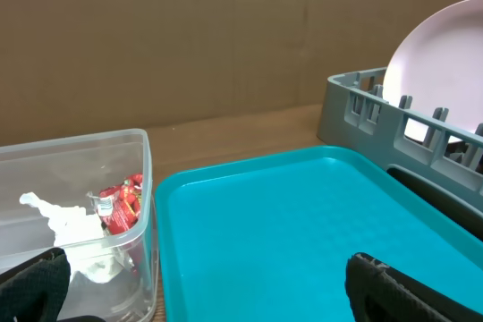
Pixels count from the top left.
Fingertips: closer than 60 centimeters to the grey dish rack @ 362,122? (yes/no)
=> Yes.
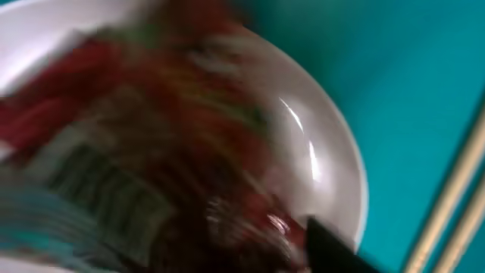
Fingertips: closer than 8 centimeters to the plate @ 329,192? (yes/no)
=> Yes.
